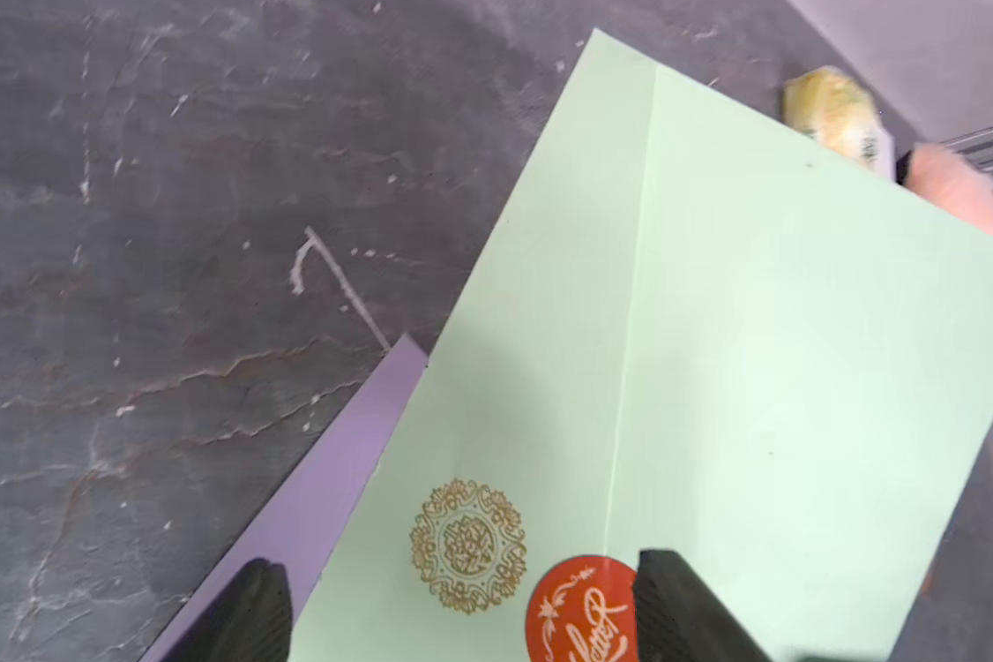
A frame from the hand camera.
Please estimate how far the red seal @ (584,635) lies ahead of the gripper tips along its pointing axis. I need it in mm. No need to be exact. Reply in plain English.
Along the gripper's pointing direction, the red seal @ (584,635) lies ahead of the fingertips by 13 mm.
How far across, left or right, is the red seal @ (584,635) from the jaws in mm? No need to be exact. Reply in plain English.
Lining my fingers up with the red seal @ (584,635) takes a sideways move of 25 mm right.
